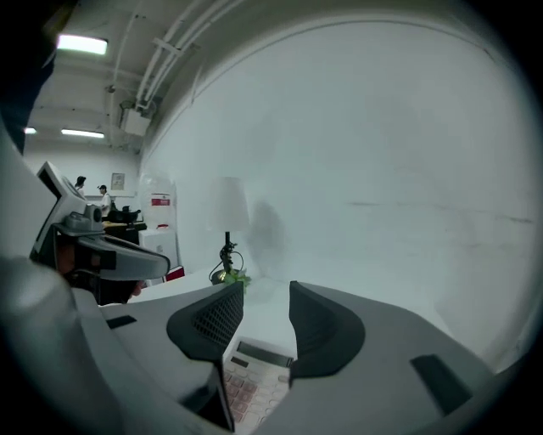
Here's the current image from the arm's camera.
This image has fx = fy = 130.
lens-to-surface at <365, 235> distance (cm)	32.9
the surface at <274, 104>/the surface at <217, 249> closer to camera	surface at <274, 104>
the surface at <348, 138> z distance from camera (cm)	34.4
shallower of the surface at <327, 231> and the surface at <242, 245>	surface at <327, 231>
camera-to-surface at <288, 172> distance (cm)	45.3
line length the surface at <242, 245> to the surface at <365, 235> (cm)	48.1
